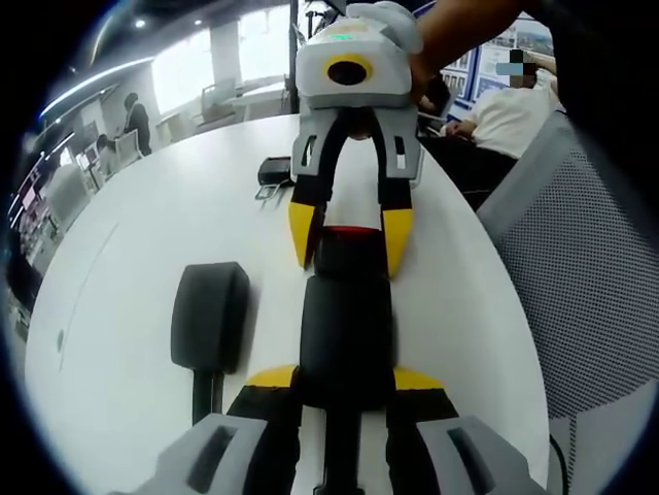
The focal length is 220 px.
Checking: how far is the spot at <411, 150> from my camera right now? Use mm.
139
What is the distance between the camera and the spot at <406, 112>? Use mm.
133
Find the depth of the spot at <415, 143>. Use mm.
137
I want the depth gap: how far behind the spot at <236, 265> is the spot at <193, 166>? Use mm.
179
